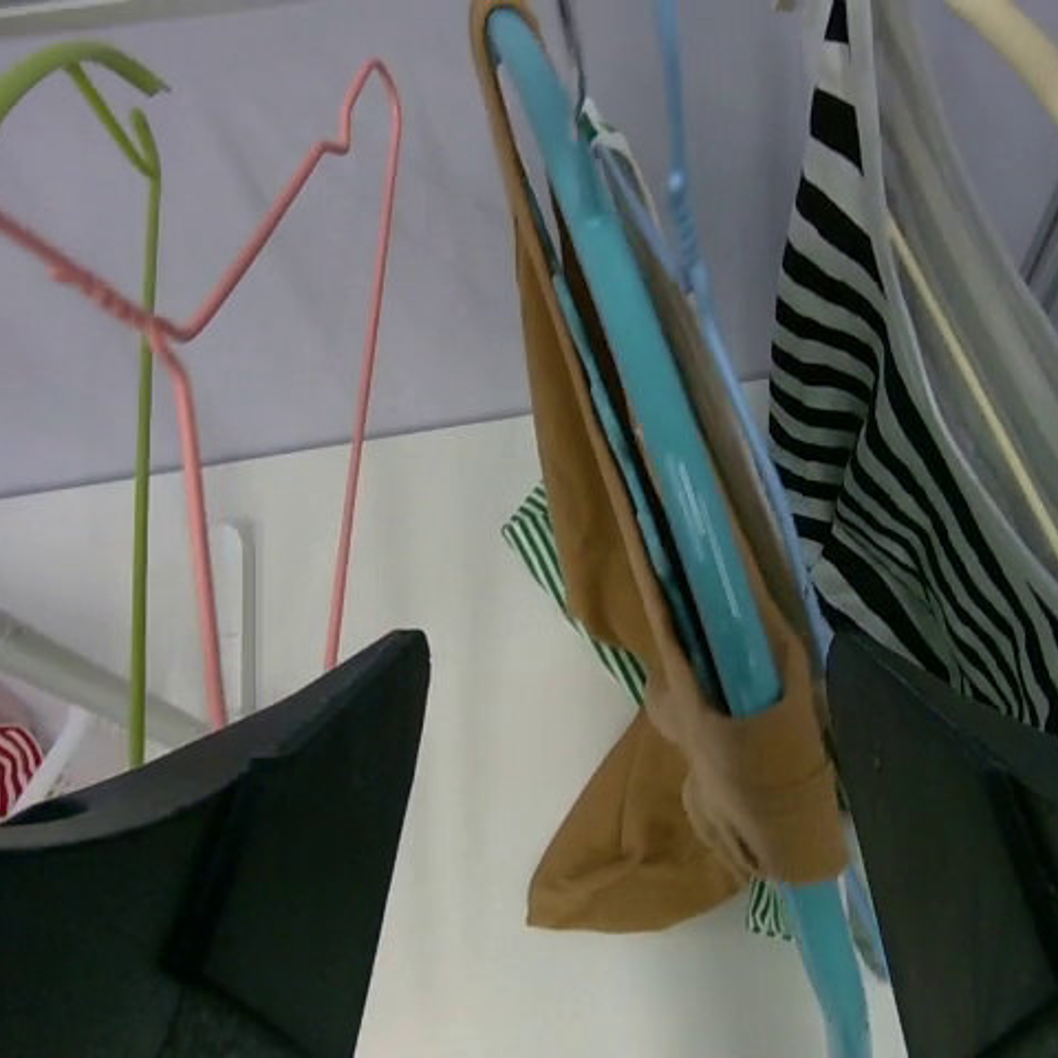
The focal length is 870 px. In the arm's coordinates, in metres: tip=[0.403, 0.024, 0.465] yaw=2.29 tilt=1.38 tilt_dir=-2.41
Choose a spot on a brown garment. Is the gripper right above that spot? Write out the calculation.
Brown garment: at (622, 847)
Spot straight below the gripper: (700, 917)
Gap right in the picture ≈ -0.048 m
Gap up in the picture ≈ 0.042 m
Picture right, in the arm's axes = (cos(yaw), sin(yaw)) = (cos(2.29), sin(2.29)) = (-0.659, 0.752)
Picture up, in the arm's axes = (-sin(yaw), cos(yaw)) = (-0.752, -0.659)
Move = gap right × picture right + gap up × picture up = -0.048 × (-0.659, 0.752) + 0.042 × (-0.752, -0.659) = (0.000, -0.064) m
New position = tip + move = (0.403, 0.024) + (0.000, -0.064) = (0.403, -0.040) m
Length of the move = √(0.000² + (-0.064)²) = 0.064 m
Lined up (within 0.02 m)? 0.064 ≥ 0.02, so no
